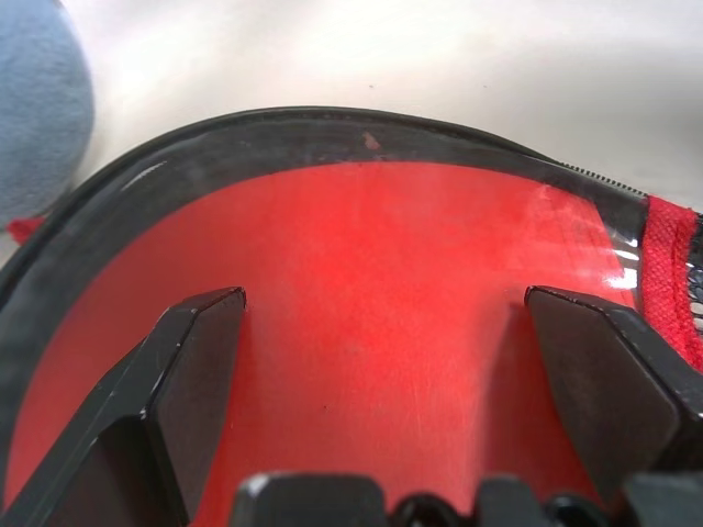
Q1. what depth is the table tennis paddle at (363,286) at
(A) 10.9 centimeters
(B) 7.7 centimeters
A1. A

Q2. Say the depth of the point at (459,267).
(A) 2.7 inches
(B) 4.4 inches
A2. B

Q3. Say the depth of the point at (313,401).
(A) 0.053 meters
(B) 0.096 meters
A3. B

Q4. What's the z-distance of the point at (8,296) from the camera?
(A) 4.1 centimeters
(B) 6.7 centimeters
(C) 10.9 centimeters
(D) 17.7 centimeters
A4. C

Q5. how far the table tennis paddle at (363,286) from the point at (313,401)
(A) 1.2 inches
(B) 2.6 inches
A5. A

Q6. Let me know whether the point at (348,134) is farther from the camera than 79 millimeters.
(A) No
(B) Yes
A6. B

